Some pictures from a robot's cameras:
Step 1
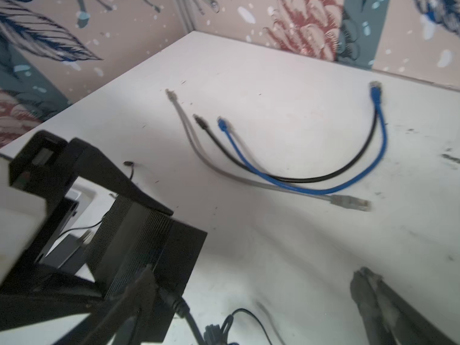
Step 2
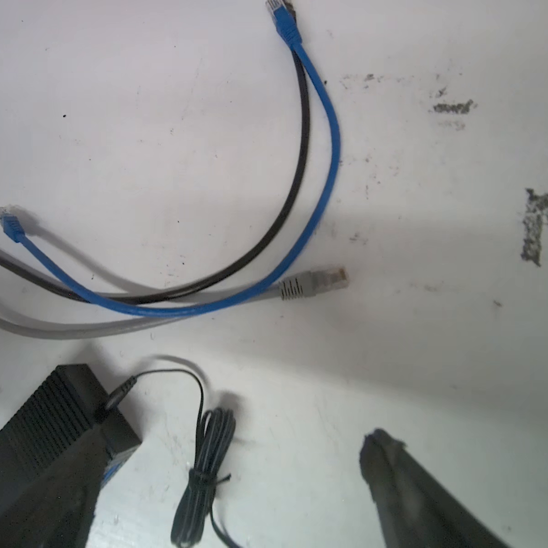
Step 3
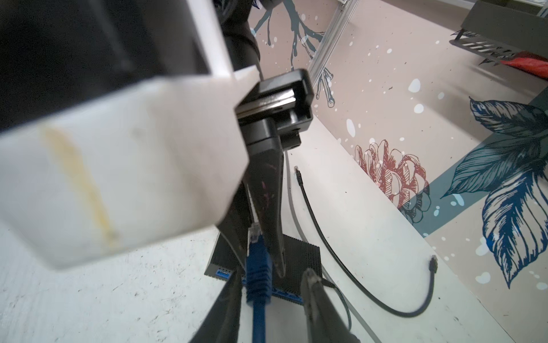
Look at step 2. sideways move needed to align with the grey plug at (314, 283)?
5.2 cm to the right
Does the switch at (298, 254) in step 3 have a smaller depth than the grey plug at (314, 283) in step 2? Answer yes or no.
no
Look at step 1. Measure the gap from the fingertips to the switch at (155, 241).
8.2 cm
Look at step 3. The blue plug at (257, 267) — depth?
10.1 cm
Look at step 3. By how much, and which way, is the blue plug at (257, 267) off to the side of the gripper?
0.7 cm to the left
